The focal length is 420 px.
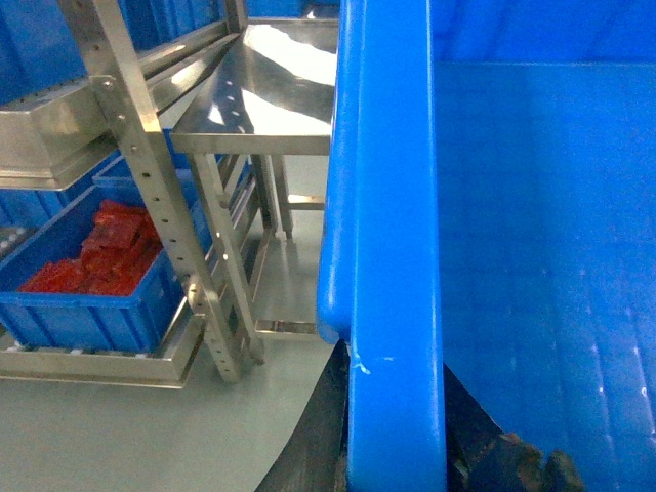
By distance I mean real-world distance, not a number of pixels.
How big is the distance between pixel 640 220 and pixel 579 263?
0.147ft

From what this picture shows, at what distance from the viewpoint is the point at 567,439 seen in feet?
0.672

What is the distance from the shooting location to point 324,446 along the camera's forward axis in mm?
67

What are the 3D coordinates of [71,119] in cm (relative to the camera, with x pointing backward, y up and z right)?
(-55.6, 18.6, -36.0)

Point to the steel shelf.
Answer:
(267, 92)

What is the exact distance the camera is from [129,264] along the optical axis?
41.01 inches

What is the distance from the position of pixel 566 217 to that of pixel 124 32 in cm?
62.7

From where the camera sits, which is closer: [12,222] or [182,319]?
[182,319]

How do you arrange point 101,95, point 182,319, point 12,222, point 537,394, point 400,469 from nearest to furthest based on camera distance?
1. point 400,469
2. point 537,394
3. point 101,95
4. point 182,319
5. point 12,222

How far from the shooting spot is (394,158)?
7.5 cm

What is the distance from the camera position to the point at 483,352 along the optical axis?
21.8cm

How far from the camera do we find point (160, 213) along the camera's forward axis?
76.2 centimetres

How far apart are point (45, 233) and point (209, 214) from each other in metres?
0.494

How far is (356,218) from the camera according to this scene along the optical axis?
0.073 metres

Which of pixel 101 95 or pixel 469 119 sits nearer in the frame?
pixel 469 119

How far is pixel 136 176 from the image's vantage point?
0.701 m

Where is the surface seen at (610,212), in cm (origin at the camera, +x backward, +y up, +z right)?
(-24.7, 2.7, 16.2)

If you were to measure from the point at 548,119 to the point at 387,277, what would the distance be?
0.818 feet
